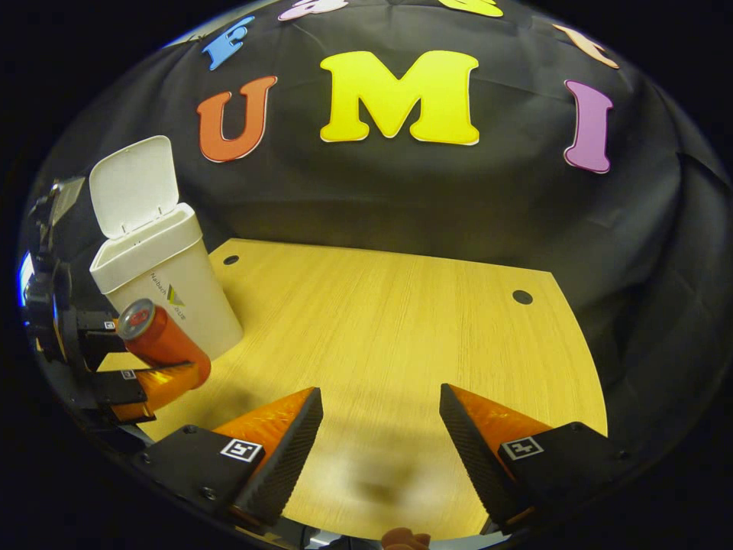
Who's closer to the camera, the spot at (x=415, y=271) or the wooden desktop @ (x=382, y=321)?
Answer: Should be the wooden desktop @ (x=382, y=321).
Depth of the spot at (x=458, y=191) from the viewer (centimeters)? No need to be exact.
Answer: The camera is 48 centimeters from the spot at (x=458, y=191).
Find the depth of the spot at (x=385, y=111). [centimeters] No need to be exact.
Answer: The camera is 40 centimeters from the spot at (x=385, y=111).
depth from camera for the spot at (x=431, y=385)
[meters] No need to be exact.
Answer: Approximately 0.33 meters.
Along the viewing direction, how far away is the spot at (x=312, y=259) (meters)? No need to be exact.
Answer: Estimated at 0.64 meters.
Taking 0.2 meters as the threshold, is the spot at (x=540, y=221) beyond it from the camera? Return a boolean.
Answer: true
